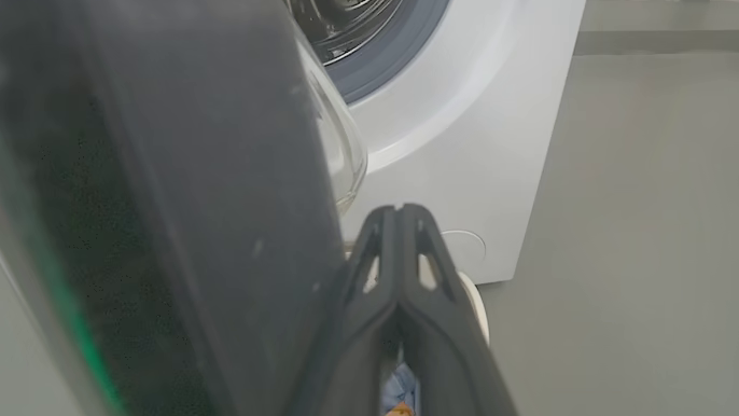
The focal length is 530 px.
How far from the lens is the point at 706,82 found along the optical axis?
1.22 m

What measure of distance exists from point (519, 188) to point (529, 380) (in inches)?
8.73

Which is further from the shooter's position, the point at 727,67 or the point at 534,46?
the point at 727,67

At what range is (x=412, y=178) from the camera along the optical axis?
0.57 metres

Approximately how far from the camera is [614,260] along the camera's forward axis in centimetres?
77.6

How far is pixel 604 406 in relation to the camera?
2.013ft

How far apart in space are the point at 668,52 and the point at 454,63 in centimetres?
115.3

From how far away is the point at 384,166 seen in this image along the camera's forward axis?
554mm

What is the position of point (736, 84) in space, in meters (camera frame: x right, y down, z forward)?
(0.901, -0.295, 1.217)

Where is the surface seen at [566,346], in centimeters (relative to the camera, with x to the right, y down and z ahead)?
(24.0, 16.9, 67.0)

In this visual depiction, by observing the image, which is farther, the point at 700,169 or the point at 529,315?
the point at 700,169

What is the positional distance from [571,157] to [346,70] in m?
0.61

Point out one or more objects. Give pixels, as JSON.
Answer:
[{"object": "door", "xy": [101, 125]}]

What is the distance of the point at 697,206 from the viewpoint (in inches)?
34.31

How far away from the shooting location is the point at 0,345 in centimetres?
66.3

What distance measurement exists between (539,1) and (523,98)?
0.339 feet

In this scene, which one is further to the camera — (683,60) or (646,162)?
(683,60)

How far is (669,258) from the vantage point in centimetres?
78.1
